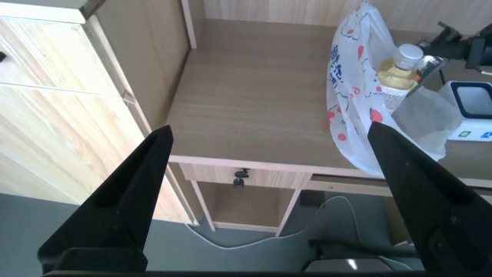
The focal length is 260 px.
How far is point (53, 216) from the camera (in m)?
1.102
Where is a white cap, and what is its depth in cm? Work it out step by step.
Position in the image: (409, 55)
Edge pixels: (402, 69), (413, 45)
Apparent size = √((413 − 402)² + (69 − 45)²) = 26 px
True size ≈ 4.0 cm
Depth = focal length × true size / apparent size = 260 × 4.0 / 26 = 40.0 cm
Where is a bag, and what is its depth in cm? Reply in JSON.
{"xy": [426, 121], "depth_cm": 48.0}
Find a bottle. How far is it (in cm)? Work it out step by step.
Position in the image: (397, 70)
Edge pixels: (384, 61), (413, 87)
Apparent size = √((413 − 384)² + (87 − 61)²) = 39 px
True size ≈ 6.2 cm
Depth = focal length × true size / apparent size = 260 × 6.2 / 39 = 41.3 cm
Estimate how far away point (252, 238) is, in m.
1.035
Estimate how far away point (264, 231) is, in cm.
104.9
